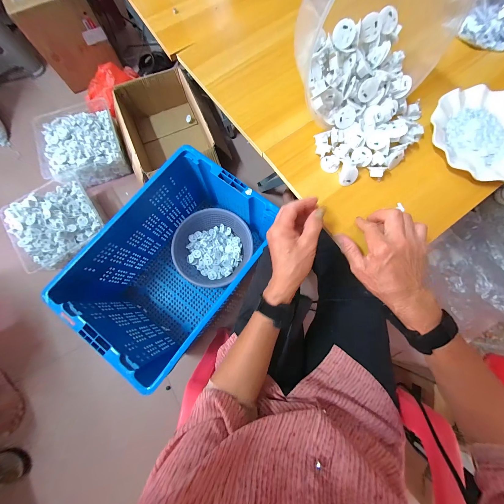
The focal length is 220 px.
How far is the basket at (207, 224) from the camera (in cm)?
86.0
